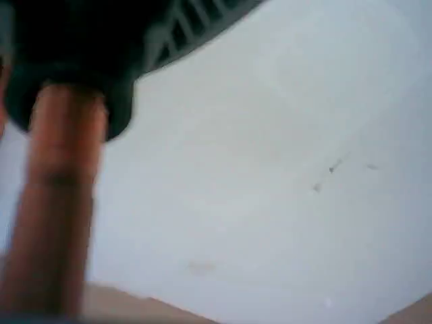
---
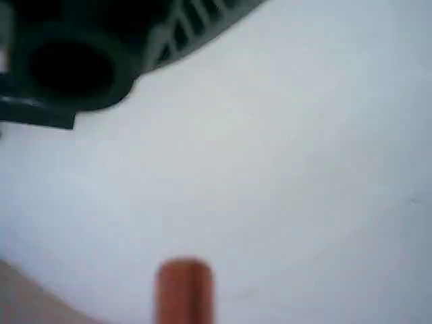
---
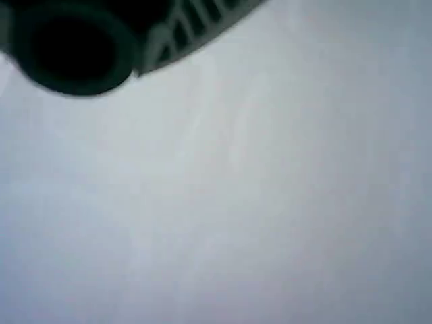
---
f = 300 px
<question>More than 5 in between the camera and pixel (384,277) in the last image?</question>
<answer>yep</answer>
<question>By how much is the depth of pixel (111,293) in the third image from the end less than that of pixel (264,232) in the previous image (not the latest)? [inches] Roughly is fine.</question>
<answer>1 in</answer>
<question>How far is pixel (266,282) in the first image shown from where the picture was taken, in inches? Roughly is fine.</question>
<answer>6 in</answer>
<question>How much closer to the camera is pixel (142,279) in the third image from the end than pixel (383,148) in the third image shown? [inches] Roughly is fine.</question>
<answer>3 in</answer>
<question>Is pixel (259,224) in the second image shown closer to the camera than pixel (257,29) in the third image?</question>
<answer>yep</answer>
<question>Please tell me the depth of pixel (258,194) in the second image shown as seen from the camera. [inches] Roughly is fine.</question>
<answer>8 in</answer>
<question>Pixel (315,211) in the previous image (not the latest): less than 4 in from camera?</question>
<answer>nope</answer>
